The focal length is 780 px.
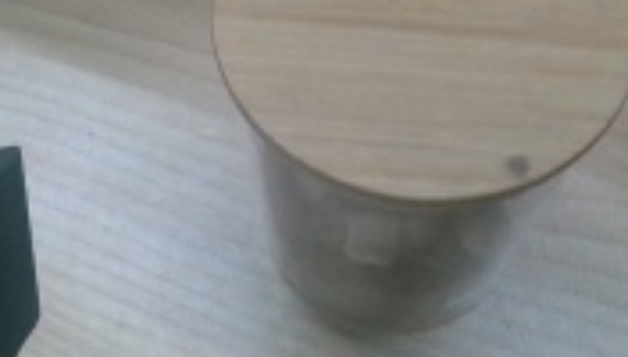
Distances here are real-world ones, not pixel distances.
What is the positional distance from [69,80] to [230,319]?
0.252ft

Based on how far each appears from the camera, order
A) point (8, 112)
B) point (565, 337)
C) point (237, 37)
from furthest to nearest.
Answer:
point (8, 112) > point (565, 337) > point (237, 37)

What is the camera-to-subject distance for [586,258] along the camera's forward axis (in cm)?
17.8

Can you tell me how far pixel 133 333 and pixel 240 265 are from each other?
27 millimetres

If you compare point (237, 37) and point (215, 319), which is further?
point (215, 319)

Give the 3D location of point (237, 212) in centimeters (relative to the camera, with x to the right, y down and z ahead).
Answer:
(-1.8, 0.8, 18.4)

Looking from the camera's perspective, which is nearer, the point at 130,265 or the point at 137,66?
the point at 130,265

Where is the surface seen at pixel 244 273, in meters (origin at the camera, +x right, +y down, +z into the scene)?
(-0.016, 0.021, 0.178)

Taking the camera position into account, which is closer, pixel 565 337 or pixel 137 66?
pixel 565 337

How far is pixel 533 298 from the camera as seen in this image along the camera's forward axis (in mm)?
174

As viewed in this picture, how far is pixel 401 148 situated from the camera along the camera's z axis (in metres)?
0.103

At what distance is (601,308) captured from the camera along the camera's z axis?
0.567 feet

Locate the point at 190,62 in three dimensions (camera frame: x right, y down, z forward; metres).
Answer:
(-0.032, -0.030, 0.202)

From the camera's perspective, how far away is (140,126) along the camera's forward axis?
19.4 centimetres

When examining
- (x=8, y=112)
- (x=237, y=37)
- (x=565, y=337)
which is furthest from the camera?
(x=8, y=112)

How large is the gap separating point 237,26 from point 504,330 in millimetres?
97

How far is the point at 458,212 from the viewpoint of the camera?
110 millimetres

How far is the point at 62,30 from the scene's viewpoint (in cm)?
20.7

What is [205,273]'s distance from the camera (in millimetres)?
178

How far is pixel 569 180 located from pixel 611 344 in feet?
0.129

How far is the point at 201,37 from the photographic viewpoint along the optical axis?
0.205 metres

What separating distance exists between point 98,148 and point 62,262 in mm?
30

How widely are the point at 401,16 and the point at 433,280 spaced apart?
0.051 m
